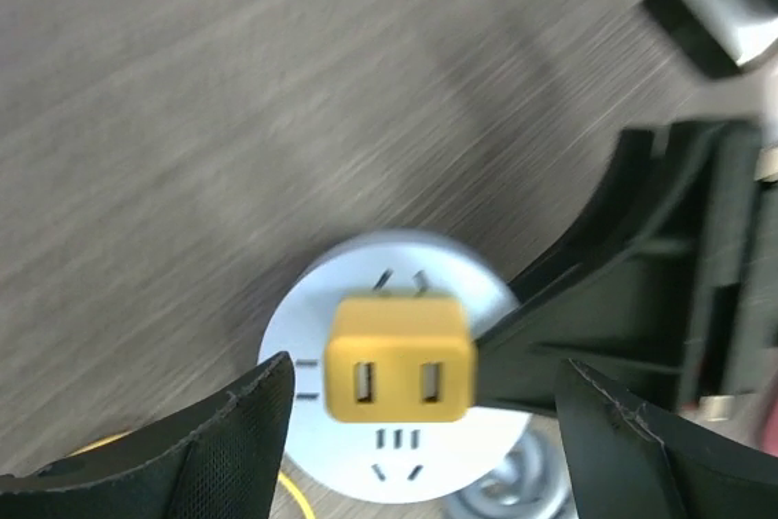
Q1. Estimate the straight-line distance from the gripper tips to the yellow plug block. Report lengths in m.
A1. ~0.01 m.

